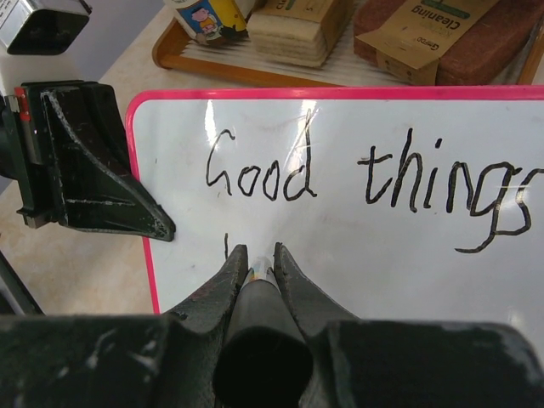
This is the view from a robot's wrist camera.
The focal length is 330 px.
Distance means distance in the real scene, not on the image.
Input: Length of the straight line joining the spot at (506, 251) and the spot at (87, 218)?
Output: 27.1 centimetres
Input: Which is nearer in depth, the spot at (506, 251) or the spot at (173, 93)?
Output: The spot at (506, 251)
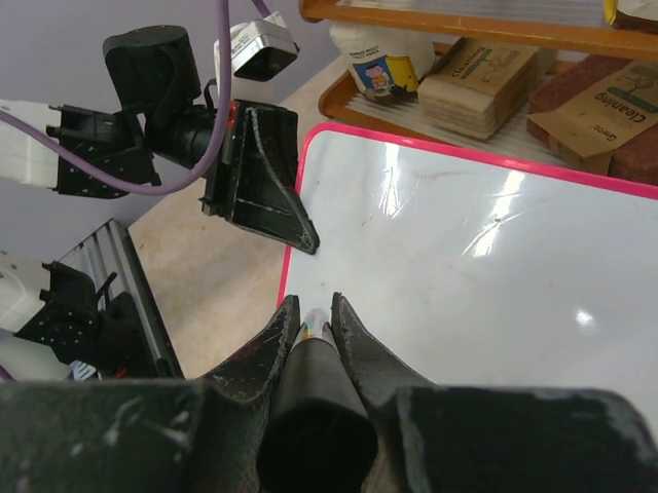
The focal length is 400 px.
Input: Length of the straight line joining the spot at (356, 158) and the spot at (199, 43)?
Output: 52.1 centimetres
Input: Which is nearer in depth, the spot at (532, 242) or the spot at (215, 295)?
Output: The spot at (532, 242)
